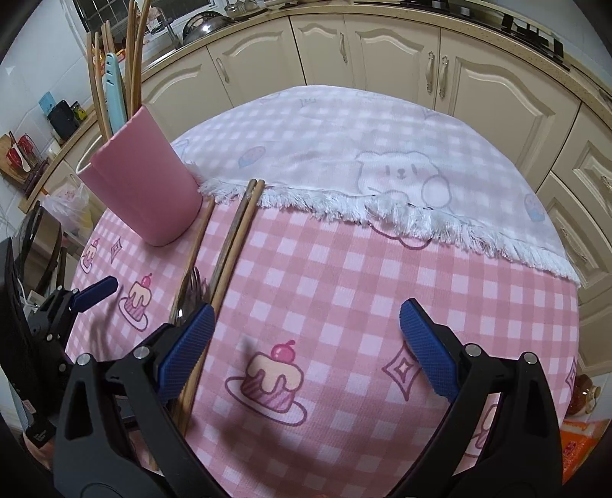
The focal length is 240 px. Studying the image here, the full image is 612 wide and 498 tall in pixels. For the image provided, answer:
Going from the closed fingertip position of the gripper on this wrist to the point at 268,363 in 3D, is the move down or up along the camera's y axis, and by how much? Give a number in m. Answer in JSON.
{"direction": "down", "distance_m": 0.041}

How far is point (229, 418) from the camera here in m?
0.110

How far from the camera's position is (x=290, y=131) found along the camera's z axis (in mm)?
235

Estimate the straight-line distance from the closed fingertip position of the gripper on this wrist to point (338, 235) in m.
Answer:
0.053

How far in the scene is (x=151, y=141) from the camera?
0.459 feet

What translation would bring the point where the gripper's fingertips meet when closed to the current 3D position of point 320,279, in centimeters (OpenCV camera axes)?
(0.7, -0.9, 2.0)

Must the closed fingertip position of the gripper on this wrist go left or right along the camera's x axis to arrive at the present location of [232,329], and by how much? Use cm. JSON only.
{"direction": "left", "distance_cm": 5.1}

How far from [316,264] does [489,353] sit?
13.0 centimetres

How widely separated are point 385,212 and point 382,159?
0.059m

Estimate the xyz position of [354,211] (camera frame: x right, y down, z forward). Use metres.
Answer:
(0.033, -0.017, 0.164)

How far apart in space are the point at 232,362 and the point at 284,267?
7.4 cm

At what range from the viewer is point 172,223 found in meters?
0.182

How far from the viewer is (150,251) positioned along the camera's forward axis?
7.69 inches

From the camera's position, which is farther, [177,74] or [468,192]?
[177,74]

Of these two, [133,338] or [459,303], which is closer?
[459,303]

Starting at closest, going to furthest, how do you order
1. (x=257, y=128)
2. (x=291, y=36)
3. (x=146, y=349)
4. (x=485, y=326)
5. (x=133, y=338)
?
(x=146, y=349) < (x=485, y=326) < (x=133, y=338) < (x=257, y=128) < (x=291, y=36)

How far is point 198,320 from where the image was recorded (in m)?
0.092

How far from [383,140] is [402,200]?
74 millimetres

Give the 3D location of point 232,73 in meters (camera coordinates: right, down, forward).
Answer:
(-0.360, -0.769, 0.887)

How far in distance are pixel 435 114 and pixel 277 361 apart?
275 millimetres

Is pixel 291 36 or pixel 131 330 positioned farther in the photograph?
pixel 291 36

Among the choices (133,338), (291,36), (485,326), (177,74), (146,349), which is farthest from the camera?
(291,36)

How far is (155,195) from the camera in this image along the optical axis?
0.515 ft

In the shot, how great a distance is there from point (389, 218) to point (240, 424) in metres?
0.169

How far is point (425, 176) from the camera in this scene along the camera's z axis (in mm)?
169

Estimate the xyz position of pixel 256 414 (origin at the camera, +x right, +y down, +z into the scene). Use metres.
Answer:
(-0.031, 0.108, 0.111)

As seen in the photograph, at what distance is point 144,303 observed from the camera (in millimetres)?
166
